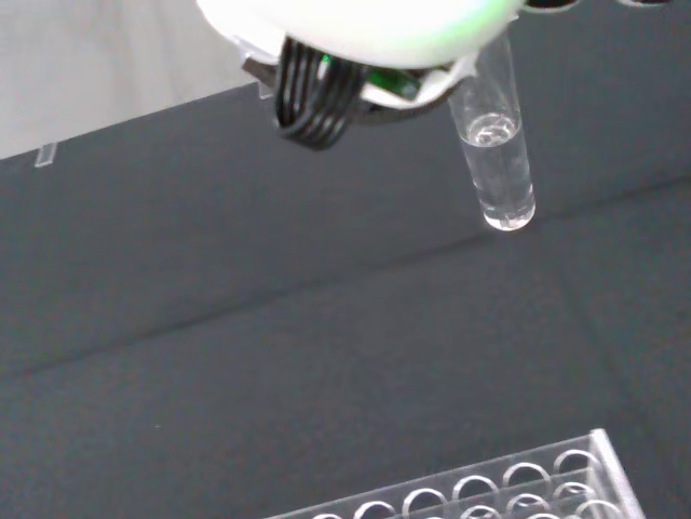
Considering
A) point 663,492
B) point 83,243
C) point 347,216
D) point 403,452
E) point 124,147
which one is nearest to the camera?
point 663,492

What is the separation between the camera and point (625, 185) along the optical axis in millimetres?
518

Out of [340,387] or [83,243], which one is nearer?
[340,387]

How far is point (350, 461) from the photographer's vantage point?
411 mm

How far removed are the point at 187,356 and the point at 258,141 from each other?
0.26 m

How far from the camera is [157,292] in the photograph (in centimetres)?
55.1

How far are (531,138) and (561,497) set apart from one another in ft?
1.10

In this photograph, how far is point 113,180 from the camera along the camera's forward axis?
0.68 m

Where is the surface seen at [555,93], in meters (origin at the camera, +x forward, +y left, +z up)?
(0.614, -0.191, 0.155)

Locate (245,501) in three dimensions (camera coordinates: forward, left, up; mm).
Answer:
(408, 63, -148)

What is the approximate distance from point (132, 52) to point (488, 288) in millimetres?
982

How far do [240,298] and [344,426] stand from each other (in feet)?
0.49

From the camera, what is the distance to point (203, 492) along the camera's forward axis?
1.370 ft

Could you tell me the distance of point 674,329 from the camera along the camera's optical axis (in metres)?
0.42

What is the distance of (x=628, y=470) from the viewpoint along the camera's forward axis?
0.37 meters

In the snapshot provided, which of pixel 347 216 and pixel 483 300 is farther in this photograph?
pixel 347 216

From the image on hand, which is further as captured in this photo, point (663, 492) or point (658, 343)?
point (658, 343)

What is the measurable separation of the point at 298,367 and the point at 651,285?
9.77 inches

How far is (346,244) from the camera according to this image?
540mm

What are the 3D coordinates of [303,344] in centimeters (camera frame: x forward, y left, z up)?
(48.0, 3.3, -6.1)

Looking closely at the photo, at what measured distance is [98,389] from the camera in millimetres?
493

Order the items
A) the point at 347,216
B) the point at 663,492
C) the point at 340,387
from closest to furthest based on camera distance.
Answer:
the point at 663,492, the point at 340,387, the point at 347,216

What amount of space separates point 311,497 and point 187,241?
0.898ft
